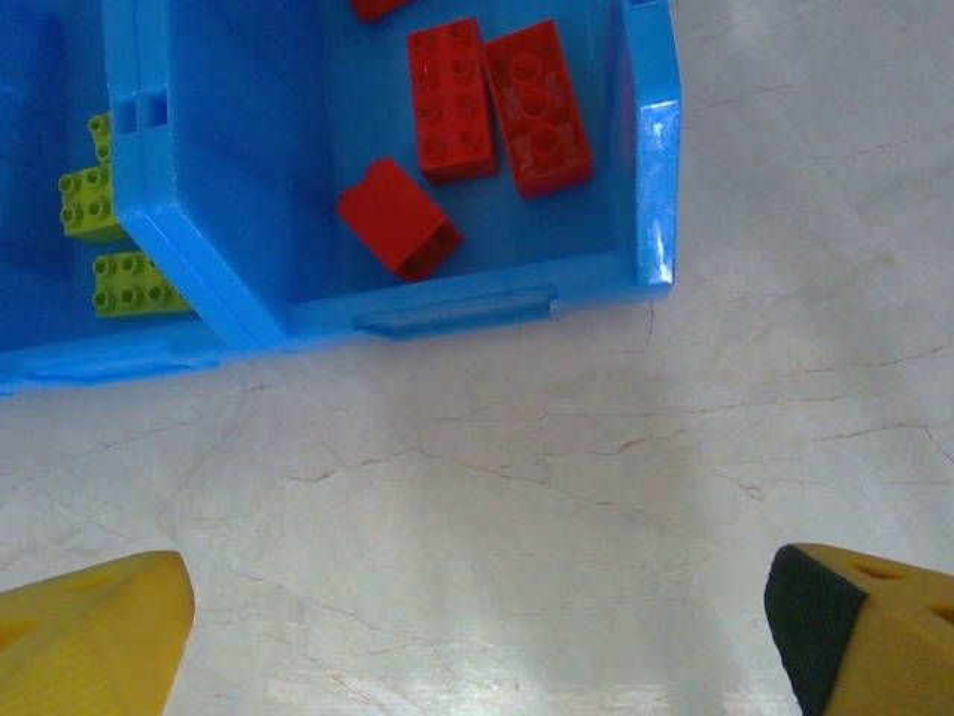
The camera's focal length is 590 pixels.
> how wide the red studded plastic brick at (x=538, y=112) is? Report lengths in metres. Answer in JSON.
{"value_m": 0.033}
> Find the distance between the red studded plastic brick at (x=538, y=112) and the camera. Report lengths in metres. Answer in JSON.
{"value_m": 0.243}
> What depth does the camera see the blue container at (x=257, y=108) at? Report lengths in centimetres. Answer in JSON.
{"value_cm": 22.1}
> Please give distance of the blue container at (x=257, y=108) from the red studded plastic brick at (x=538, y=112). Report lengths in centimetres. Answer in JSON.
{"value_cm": 11.2}
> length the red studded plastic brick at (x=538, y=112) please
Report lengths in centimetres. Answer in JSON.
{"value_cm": 6.6}
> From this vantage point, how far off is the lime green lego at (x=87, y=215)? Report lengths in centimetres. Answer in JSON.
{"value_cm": 28.5}
